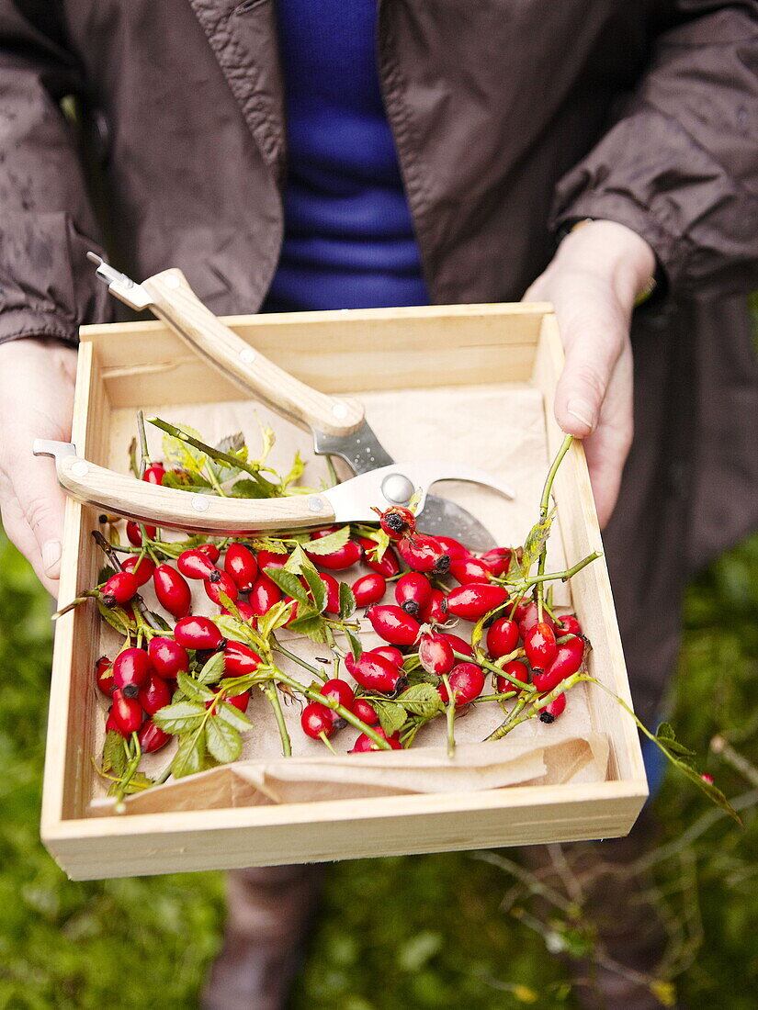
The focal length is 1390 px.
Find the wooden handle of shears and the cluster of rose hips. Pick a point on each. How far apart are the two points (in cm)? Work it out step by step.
Wooden handle of shears: pixel (188, 502), depth ≈ 64.3 cm
Cluster of rose hips: pixel (391, 622), depth ≈ 65.2 cm
Gap in the image plane ≈ 11.0 cm
Depth gap = 65.2 - 64.3 = 0.9 cm
Distance = sqrt(gap in the image plane^2 + depth gap^2) = sqrt(11.0^2 + 0.9^2) = 11.0 cm
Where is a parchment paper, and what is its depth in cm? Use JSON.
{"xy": [422, 768], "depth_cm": 60.4}
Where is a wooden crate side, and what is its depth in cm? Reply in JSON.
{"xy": [345, 831], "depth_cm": 59.5}
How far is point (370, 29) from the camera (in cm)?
74.2
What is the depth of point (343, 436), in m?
0.709
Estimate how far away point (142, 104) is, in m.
0.769
